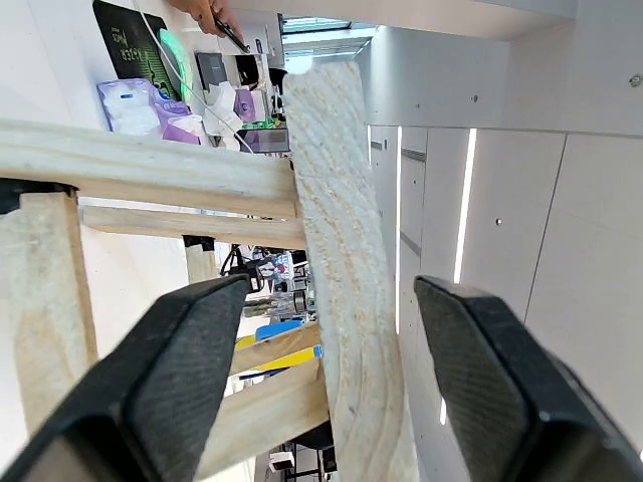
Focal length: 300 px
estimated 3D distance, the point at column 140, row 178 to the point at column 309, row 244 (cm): 6
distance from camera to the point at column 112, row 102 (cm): 35
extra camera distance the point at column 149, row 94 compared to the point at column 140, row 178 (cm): 27
